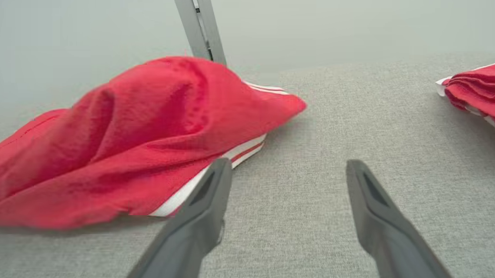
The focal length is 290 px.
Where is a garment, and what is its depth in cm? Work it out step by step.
Location: (107, 160)
Endpoints: (80, 99), (131, 215)
Apparent size = √((131 − 80)² + (215 − 99)²) = 127 px
Real size ≈ 8.9 cm
Depth = focal length × real size ÷ apparent size = 290 × 8.9 ÷ 127 = 20.3 cm
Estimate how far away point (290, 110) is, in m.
0.26
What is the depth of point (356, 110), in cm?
30.7
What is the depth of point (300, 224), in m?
0.20
